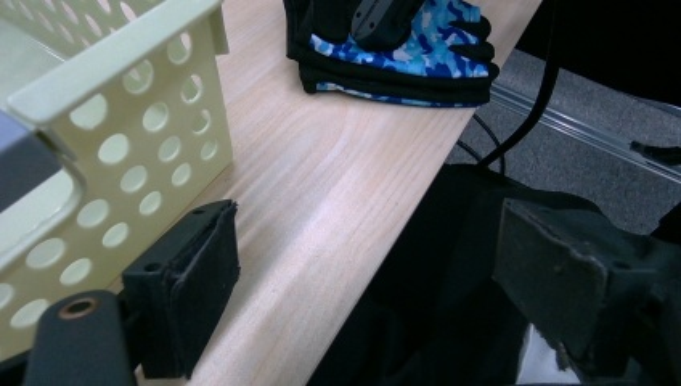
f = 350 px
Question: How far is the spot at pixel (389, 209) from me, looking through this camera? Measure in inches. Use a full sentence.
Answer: In this image, the depth of the spot at pixel (389, 209) is roughly 6.2 inches.

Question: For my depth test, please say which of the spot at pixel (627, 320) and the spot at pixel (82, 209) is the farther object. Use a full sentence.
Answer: Between the spot at pixel (82, 209) and the spot at pixel (627, 320), the one that lies farther from the camera is the spot at pixel (82, 209).

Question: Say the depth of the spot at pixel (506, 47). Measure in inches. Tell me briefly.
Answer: The depth of the spot at pixel (506, 47) is 9.2 inches.

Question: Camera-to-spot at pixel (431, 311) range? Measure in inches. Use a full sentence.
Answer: The camera's distance to the spot at pixel (431, 311) comes out to 10.8 inches.

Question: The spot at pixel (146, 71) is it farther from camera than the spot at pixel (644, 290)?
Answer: yes

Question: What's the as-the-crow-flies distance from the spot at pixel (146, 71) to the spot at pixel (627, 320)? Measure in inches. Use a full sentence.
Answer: The 3D distance between the spot at pixel (146, 71) and the spot at pixel (627, 320) comes to 4.8 inches.

